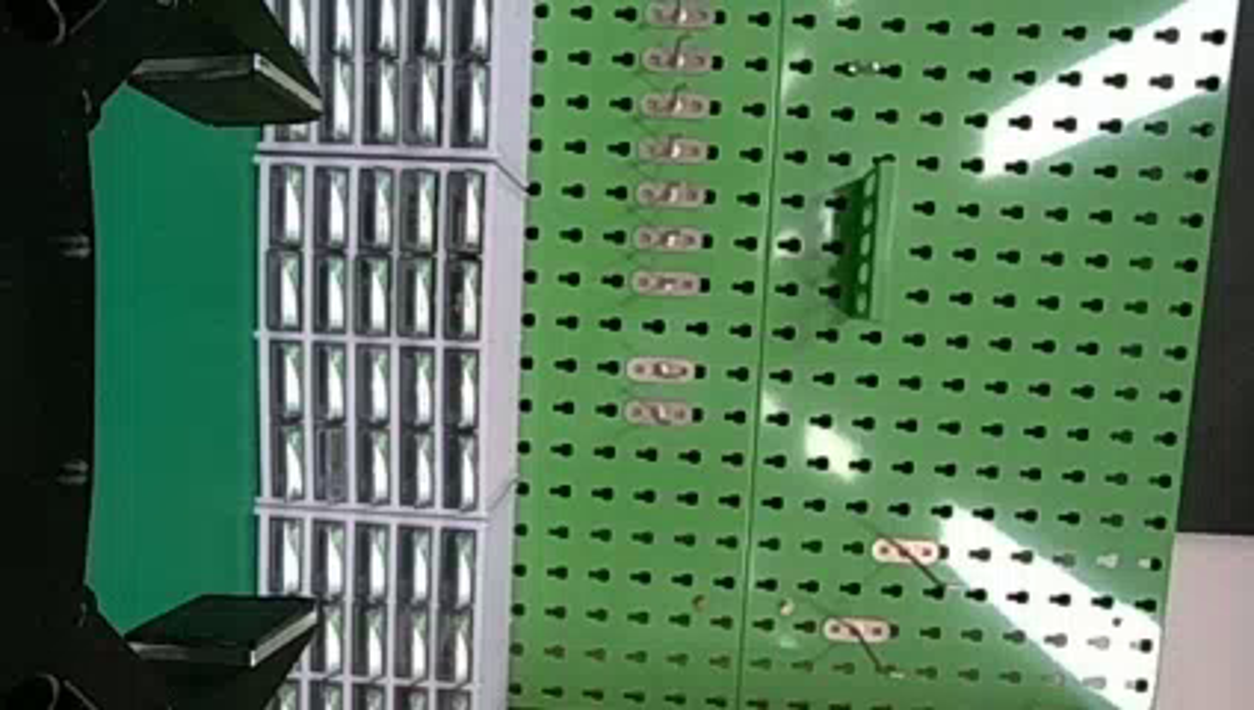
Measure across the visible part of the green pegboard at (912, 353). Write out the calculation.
Actual size ≈ 76.5 cm
Edge pixels: (528, 349), (1194, 357)
Size in the image = sqrt((1194 - 528)^2 + (357 - 349)^2) = 666 px
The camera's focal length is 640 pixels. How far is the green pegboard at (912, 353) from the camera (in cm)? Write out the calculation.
Depth = focal length * actual size / size in the image = 640 * 76.5 / 666 = 73.5 cm
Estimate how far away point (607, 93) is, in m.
0.721
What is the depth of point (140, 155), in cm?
45.4
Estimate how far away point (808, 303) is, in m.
0.731
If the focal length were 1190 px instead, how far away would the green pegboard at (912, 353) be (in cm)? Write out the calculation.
Depth = focal length * actual size / size in the image = 1190 * 76.5 / 666 = 136.7 cm
